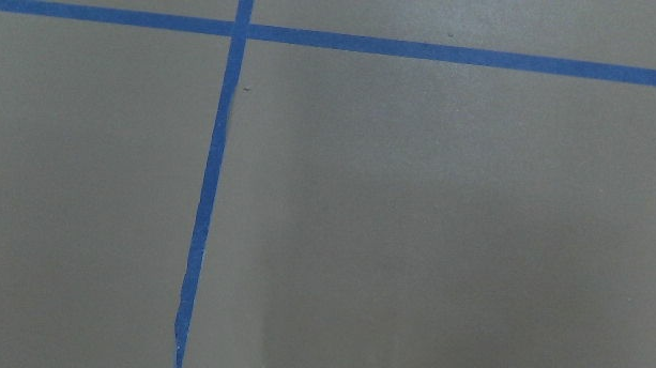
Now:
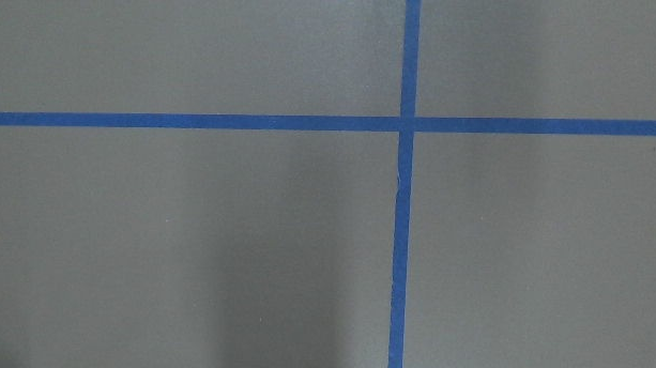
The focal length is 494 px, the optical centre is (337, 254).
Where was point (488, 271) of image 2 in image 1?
out of view
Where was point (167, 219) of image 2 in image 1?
[596, 189]
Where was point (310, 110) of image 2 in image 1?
out of view
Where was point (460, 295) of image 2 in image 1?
out of view
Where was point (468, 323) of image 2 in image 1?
out of view
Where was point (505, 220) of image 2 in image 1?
out of view
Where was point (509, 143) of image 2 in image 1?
out of view
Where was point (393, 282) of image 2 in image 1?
out of view
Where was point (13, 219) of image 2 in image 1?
[392, 167]
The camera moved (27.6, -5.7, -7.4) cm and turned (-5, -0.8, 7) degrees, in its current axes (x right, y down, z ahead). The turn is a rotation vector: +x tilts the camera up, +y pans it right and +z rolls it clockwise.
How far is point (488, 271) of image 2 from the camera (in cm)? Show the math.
Same point in image 1: out of view, so can't triangulate
Depth by eye: about 33.8 cm
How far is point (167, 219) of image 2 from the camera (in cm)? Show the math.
Same point in image 1: (596, 189)
Lens distortion: small
Without the rotation = (596, 189) rotated by (5, 0.8, -7) degrees = (597, 111)
Disparity in x = 597 - 167 = 430 px
Pixels from centre = 597 - 337 = 260 px
Depth = (focal length * move right - pixels from centre * move ahead) / disparity = (494 * 27.6 - 260 * (-7.4)) / 430 = (13634.4 - (-1924)) / 430 = 15558.4 / 430 = 36.2 cm
